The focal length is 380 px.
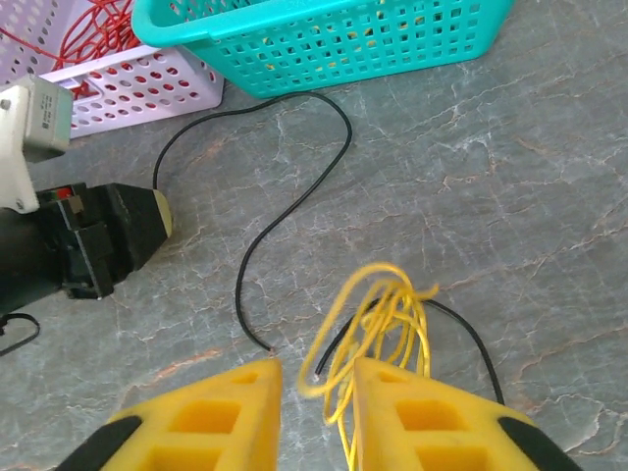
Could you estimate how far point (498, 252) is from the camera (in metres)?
0.230

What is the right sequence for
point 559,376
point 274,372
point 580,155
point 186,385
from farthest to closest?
1. point 186,385
2. point 580,155
3. point 559,376
4. point 274,372

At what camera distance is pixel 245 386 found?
0.076m

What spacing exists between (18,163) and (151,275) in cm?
12.2

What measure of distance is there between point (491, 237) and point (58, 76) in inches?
13.03

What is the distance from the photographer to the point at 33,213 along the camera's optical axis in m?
0.215

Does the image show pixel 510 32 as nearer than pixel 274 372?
No

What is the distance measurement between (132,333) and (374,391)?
26.4 cm

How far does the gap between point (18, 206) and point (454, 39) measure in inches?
11.22

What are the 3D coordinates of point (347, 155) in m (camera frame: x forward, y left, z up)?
(0.285, -0.022, 0.057)

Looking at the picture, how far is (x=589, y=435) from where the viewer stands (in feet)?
0.615

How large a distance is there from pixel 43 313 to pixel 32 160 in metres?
0.154

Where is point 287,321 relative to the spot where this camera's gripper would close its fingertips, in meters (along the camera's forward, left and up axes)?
(0.161, 0.021, -0.024)

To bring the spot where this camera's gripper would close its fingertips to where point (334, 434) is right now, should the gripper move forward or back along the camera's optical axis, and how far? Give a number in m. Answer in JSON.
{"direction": "forward", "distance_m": 0.128}

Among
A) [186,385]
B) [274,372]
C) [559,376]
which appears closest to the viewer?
[274,372]

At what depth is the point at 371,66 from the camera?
280 millimetres

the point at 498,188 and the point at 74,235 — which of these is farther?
the point at 498,188

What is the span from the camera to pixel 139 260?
0.253 m

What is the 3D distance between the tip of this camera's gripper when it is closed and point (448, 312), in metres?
0.153

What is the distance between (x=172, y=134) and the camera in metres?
0.348

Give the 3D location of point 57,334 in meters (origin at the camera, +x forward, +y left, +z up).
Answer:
(0.306, 0.210, -0.082)

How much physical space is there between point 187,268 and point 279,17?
18.5 centimetres

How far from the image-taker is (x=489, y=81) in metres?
0.273

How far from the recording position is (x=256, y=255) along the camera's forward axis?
0.913 ft

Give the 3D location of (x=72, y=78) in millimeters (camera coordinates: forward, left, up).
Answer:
(287, 186, 116)

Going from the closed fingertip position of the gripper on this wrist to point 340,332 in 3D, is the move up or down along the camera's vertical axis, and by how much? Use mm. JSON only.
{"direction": "down", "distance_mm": 27}

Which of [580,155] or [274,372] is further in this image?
[580,155]
